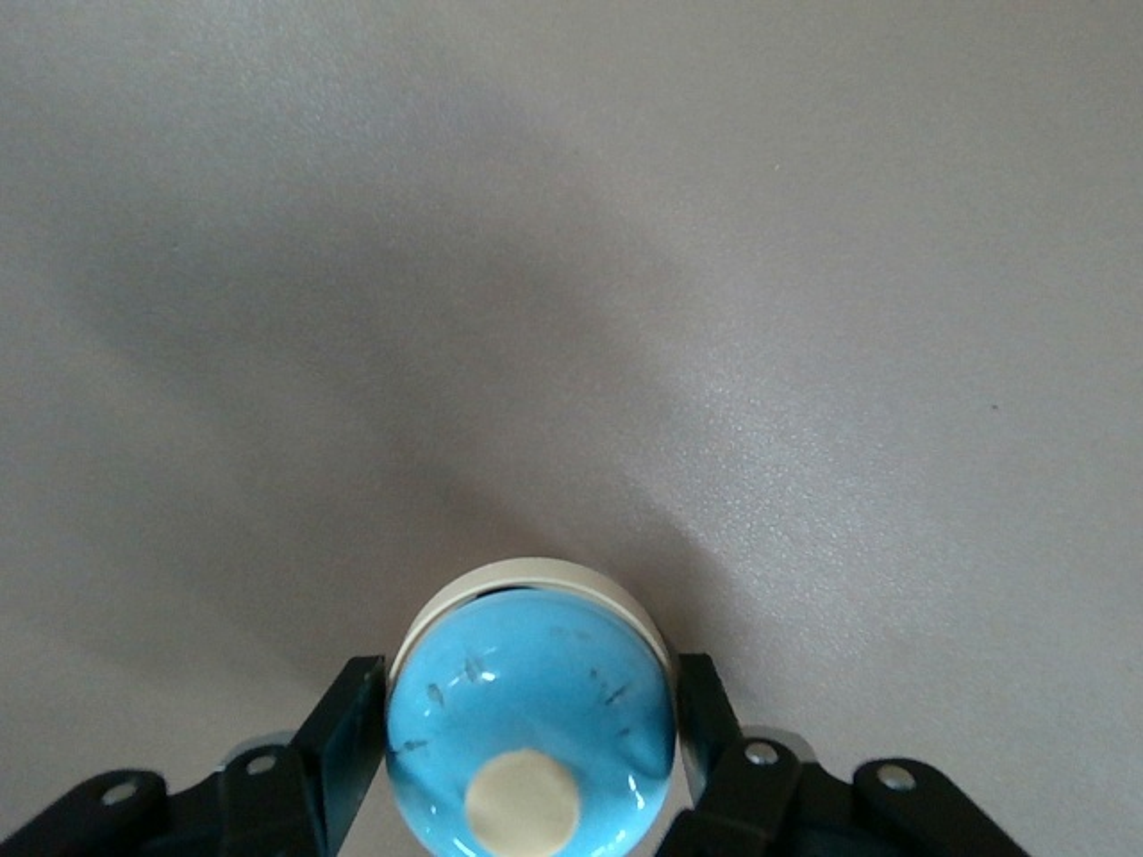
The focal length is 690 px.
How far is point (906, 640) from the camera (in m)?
0.160
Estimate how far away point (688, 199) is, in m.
0.148
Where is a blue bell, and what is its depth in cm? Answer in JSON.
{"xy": [529, 707], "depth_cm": 12.3}
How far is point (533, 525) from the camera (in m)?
0.155
